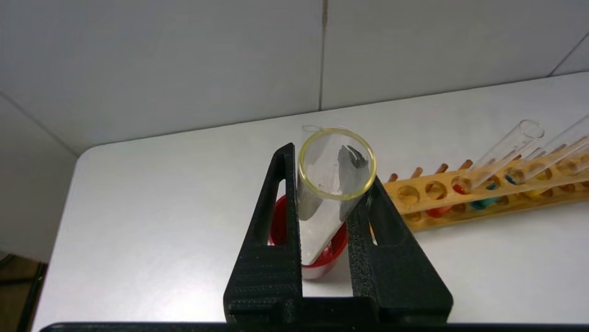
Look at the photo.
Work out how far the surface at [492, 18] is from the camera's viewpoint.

0.380 metres.

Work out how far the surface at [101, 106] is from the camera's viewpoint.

0.416 metres.

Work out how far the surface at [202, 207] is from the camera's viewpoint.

0.408 metres.

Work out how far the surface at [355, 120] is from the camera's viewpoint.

0.468 metres.

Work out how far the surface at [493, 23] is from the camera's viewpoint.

0.387 metres.

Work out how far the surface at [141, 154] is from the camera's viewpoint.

0.463 metres.

